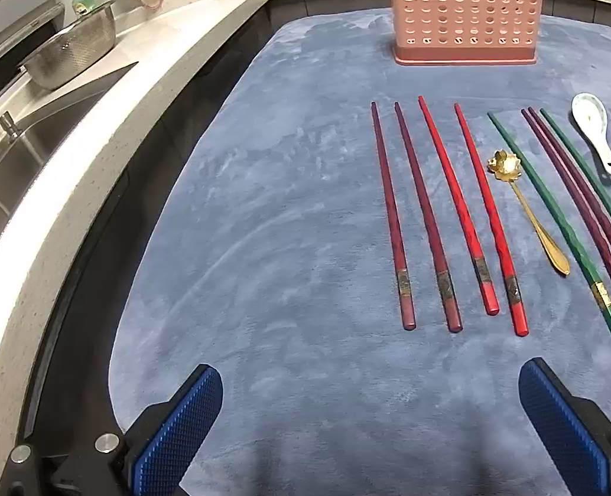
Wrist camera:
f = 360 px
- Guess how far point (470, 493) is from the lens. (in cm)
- 14.4 centimetres.
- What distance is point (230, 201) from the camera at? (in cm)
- 31.7 centimetres.
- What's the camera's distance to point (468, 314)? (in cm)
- 20.4 centimetres.
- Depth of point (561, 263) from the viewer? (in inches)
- 7.8 inches.
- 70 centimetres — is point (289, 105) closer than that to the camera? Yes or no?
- Yes.
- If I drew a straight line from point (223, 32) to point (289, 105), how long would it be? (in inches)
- 11.3 inches.
